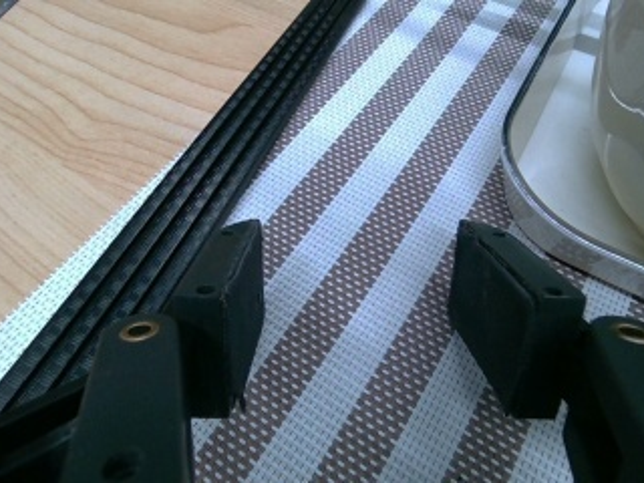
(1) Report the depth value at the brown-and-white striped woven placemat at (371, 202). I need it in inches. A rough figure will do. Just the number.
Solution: 5
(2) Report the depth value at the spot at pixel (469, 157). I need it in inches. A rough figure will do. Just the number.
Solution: 5
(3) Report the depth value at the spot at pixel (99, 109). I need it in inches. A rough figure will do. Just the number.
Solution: 6
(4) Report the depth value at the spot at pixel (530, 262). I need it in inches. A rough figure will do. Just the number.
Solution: 3
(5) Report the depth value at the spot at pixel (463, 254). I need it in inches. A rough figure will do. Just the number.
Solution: 3
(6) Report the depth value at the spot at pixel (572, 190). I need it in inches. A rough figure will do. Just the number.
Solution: 5
